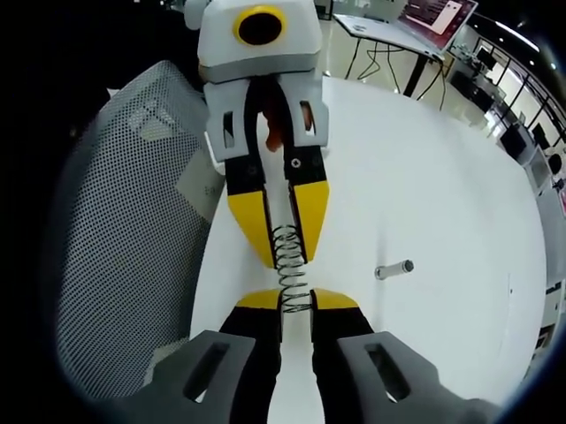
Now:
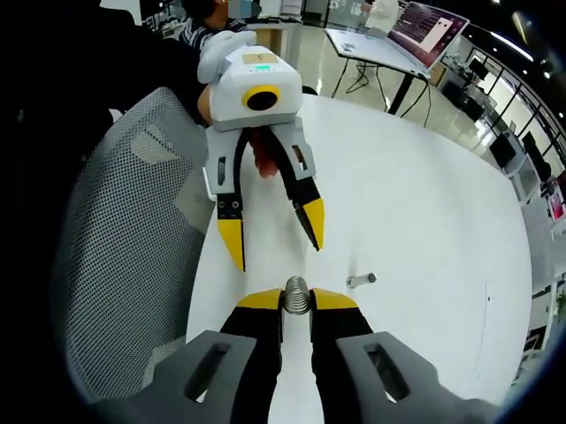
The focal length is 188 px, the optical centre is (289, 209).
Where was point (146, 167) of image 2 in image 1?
[144, 144]
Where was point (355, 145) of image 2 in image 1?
[373, 124]
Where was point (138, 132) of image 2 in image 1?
[136, 107]
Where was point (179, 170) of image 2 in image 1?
[183, 149]
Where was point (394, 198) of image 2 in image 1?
[419, 180]
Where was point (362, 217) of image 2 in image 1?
[388, 199]
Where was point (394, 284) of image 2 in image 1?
[424, 274]
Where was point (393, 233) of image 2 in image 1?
[420, 217]
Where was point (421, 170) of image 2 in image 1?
[442, 152]
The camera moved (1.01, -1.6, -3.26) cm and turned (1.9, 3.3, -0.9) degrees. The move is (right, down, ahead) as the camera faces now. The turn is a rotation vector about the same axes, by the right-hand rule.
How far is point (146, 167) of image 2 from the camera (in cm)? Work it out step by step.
Match in image 1: (144, 144)
Lens distortion: too large to triangulate
Depth ≈ 17.1 cm
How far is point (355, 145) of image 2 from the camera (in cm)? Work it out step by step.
Match in image 1: (373, 124)
Lens distortion: too large to triangulate
Depth ≈ 33.8 cm
